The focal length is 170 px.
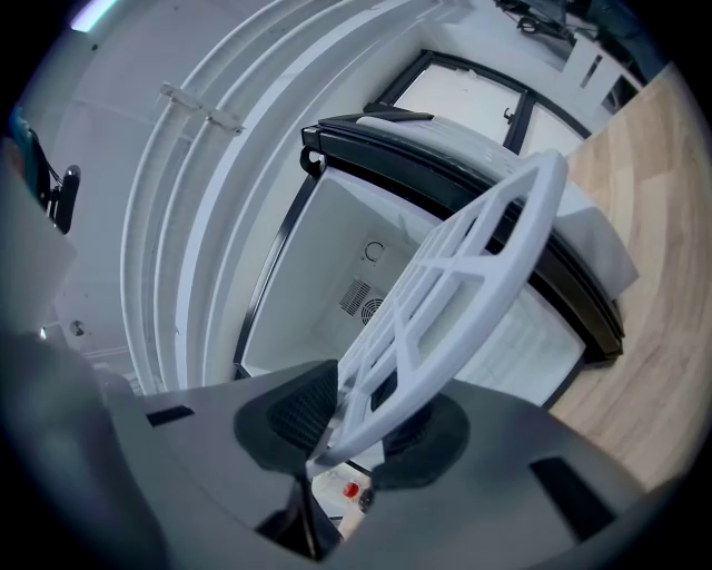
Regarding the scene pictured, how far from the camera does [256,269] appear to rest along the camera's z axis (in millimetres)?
916

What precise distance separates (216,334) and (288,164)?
44.35 inches

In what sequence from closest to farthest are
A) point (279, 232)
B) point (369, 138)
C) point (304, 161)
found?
point (369, 138) < point (304, 161) < point (279, 232)

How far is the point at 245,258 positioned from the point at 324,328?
26.24 inches

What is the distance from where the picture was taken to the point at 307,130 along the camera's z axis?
143 millimetres

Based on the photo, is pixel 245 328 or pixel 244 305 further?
pixel 244 305

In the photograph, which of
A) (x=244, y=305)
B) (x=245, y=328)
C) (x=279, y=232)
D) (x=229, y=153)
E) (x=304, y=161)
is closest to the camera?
(x=304, y=161)

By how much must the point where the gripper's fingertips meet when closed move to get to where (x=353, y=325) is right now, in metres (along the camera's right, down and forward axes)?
(-0.002, 0.060, 0.307)

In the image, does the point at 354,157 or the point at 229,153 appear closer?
the point at 354,157

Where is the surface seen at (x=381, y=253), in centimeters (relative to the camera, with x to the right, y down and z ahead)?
(5.6, -6.3, 37.8)

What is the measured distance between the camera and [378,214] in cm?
23.4

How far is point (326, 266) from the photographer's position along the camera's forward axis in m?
0.33

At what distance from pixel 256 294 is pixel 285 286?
0.05 meters

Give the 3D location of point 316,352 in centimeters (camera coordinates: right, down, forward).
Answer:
(-10.4, 18.5, 40.6)

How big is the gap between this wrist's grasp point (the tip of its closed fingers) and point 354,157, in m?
0.18

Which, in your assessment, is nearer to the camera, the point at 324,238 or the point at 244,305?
the point at 324,238

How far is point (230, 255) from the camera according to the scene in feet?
2.63

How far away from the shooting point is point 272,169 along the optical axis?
689mm

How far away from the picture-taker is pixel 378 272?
38.3cm

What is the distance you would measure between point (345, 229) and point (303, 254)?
3.82 inches

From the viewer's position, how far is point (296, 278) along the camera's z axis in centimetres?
26.6

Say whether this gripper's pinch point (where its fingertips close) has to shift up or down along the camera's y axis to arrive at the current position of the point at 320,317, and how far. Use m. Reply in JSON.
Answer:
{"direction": "down", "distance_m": 0.047}

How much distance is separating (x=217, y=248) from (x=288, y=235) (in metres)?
0.97

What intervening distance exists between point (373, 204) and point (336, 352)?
1.240ft

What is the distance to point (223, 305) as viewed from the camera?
840 mm

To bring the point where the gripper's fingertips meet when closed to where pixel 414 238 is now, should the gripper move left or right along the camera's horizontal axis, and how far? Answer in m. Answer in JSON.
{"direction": "right", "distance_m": 0.099}

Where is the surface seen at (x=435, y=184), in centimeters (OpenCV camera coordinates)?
(6.7, -8.2, 12.3)
